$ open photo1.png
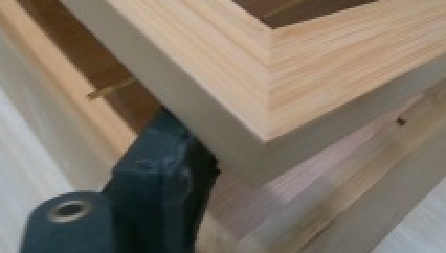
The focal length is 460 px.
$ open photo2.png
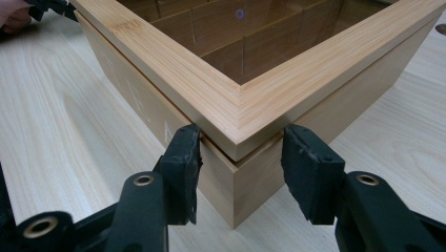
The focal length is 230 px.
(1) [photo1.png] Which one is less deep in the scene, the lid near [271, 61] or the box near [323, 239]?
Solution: lid
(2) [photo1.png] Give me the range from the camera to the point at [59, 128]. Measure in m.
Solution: 0.173
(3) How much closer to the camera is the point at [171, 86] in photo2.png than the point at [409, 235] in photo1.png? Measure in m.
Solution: 0.102
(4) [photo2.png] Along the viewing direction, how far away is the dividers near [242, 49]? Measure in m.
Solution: 0.175
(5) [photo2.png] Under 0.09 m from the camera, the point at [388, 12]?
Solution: no
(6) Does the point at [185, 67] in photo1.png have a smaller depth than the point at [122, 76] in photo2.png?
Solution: yes
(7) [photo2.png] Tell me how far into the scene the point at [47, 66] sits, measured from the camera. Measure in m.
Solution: 0.286
